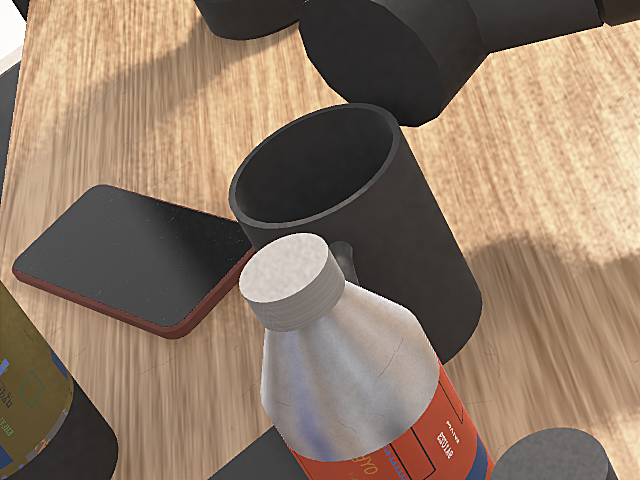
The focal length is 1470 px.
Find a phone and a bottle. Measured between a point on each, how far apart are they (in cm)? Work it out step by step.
Phone: pixel (138, 259), depth ~ 74.5 cm
Bottle: pixel (353, 375), depth ~ 45.0 cm
Gap across the image ~ 10.7 cm
Depth gap = 74.5 - 45.0 = 29.5 cm
Straight-line distance = sqrt(gap across the image**2 + depth gap**2) = sqrt(10.7**2 + 29.5**2) = 31.4 cm
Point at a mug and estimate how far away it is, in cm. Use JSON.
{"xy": [368, 226], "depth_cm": 56.1}
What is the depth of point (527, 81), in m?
0.73
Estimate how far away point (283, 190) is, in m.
0.62
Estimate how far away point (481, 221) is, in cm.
66.6
